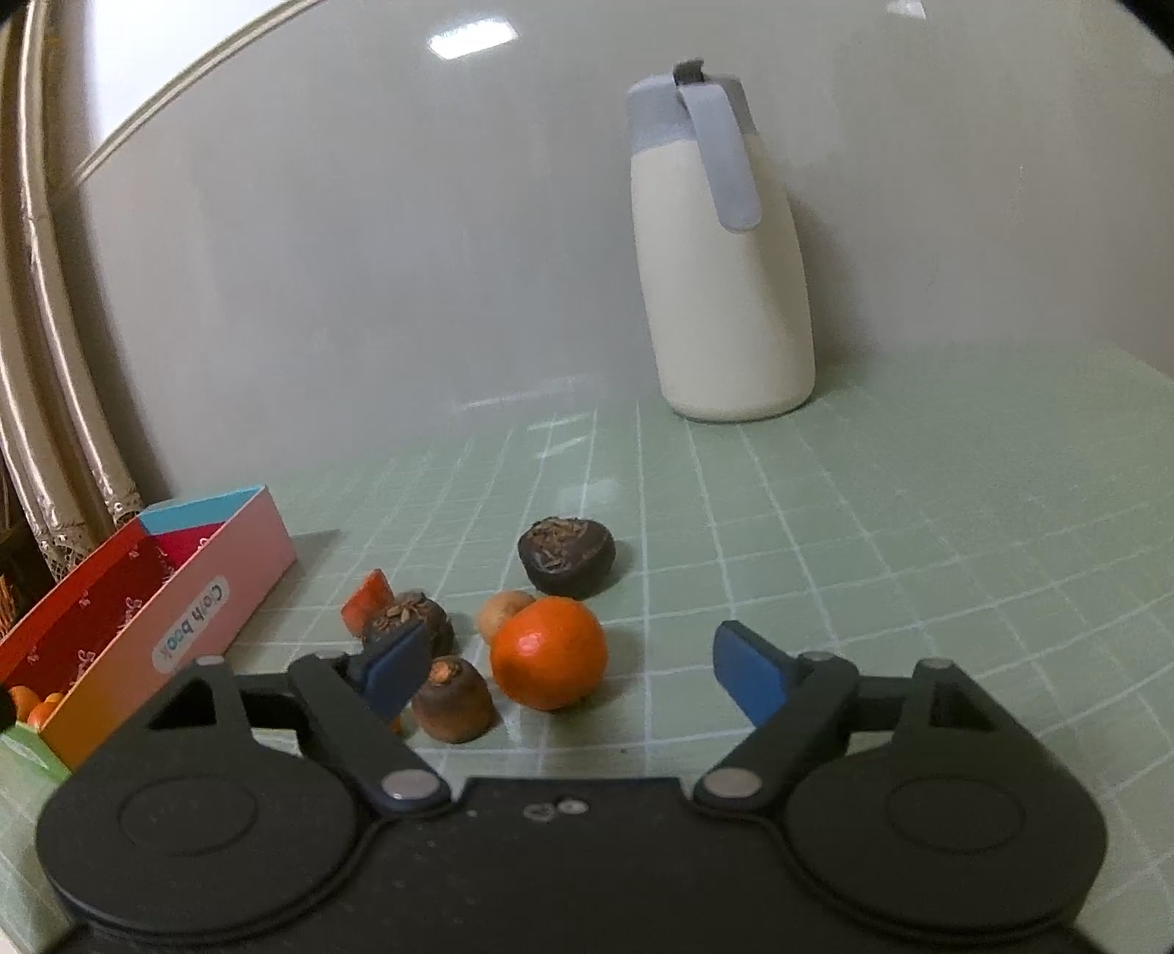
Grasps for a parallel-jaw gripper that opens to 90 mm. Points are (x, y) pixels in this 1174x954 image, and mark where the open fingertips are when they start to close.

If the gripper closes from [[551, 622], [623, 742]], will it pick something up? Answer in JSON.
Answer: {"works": true}

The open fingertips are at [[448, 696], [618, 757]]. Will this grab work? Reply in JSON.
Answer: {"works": false, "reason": "slips"}

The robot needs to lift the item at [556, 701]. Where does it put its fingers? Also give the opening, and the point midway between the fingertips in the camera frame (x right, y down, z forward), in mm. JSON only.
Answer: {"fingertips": [[486, 652], [654, 694]], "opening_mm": 75, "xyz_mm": [-4, 66, 199]}

